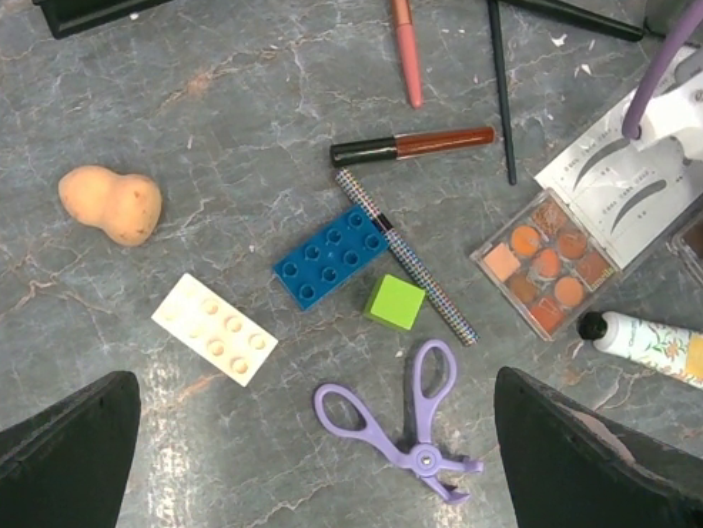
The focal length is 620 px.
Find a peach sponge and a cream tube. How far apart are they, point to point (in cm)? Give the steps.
Peach sponge: at (110, 204), depth ≈ 32.1 cm
Cream tube: at (678, 354), depth ≈ 36.9 cm
Offset across the image ≈ 33.5 cm
Depth offset = 36.9 - 32.1 = 4.8 cm
Straight-line distance = √(offset across the image² + depth offset²) = √(33.5² + 4.8²) = 33.8 cm
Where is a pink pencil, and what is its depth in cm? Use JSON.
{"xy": [404, 40], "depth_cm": 37.4}
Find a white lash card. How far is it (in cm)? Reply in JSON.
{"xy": [636, 181], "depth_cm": 39.0}
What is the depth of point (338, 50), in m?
0.377
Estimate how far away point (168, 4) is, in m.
0.368
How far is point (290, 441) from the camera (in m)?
0.354
